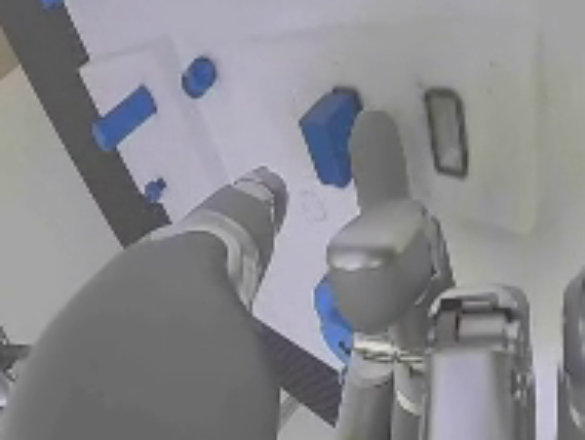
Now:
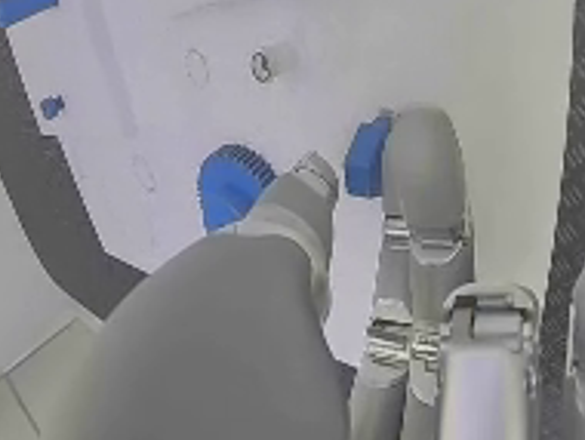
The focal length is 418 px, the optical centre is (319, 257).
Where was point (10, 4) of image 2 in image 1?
[110, 126]
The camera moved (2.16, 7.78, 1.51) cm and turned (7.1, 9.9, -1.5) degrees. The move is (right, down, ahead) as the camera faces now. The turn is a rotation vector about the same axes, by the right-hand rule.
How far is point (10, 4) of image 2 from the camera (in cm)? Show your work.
Match in image 1: (110, 126)
Lens distortion: too large to triangulate
Estimated depth ≈ 17.6 cm
